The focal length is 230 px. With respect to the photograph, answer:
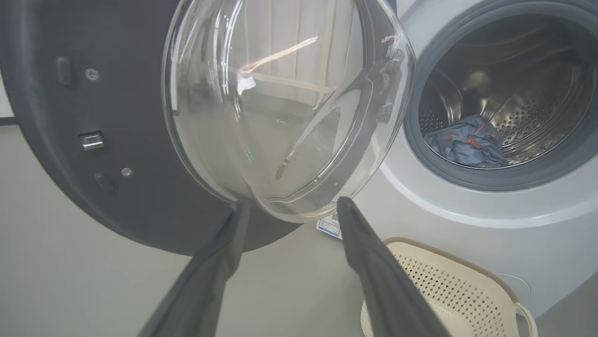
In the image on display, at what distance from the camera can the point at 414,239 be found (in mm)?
568

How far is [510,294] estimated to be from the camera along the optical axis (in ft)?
1.466

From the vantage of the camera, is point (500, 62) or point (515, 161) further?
point (500, 62)

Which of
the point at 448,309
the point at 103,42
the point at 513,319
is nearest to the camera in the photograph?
the point at 103,42

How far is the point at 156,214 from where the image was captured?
21.2cm

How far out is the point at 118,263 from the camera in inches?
21.45

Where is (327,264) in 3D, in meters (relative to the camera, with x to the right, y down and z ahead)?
(0.076, 0.236, 0.636)

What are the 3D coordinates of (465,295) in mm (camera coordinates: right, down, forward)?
(386, 271, 521)

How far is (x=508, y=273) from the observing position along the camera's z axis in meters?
0.497

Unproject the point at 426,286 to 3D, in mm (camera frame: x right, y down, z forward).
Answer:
(319, 269, 568)

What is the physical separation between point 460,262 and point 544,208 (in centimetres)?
19.4

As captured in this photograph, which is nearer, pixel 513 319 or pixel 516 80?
pixel 513 319

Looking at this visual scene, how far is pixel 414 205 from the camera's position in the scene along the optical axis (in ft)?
1.722

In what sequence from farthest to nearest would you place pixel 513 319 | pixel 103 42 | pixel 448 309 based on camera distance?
pixel 448 309
pixel 513 319
pixel 103 42

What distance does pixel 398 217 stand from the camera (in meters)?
0.560

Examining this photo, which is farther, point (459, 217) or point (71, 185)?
point (459, 217)

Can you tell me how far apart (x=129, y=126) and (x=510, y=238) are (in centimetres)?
65.6

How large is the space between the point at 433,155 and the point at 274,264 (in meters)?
0.473

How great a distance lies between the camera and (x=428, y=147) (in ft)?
1.561

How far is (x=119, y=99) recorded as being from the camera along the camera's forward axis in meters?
0.157

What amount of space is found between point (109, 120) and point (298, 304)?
51.9 cm

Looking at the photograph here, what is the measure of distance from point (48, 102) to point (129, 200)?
89 millimetres

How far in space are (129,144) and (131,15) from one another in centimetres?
8.9
